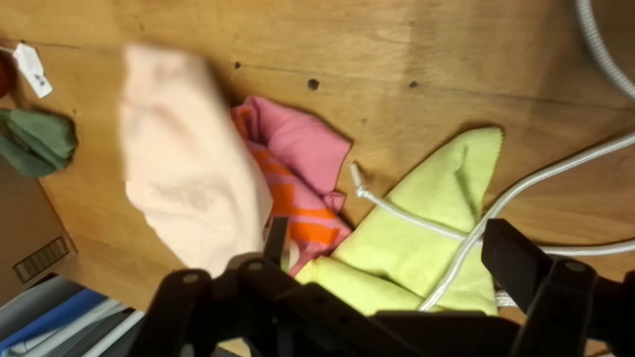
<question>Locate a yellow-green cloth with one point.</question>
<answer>(x=406, y=243)</answer>
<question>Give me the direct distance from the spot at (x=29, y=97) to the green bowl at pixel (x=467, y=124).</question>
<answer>I don't see a green bowl.</answer>
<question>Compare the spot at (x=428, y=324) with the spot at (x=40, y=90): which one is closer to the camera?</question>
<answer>The spot at (x=428, y=324) is closer to the camera.</answer>
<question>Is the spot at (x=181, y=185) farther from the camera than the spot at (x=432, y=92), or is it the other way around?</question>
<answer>The spot at (x=181, y=185) is farther.</answer>
